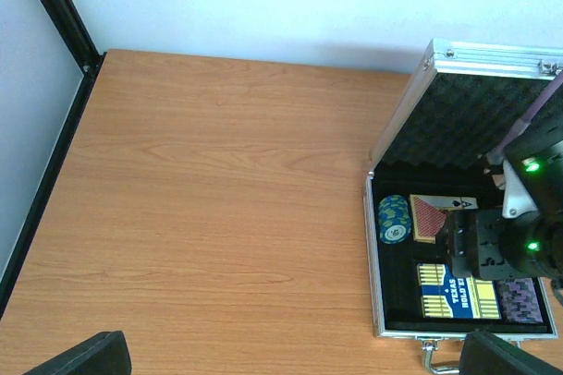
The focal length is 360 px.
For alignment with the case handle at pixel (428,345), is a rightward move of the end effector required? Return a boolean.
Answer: True
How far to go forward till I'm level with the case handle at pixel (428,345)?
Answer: 0.235 metres
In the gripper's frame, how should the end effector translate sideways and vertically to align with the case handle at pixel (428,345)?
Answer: Right 0.149 metres, down 0.220 metres
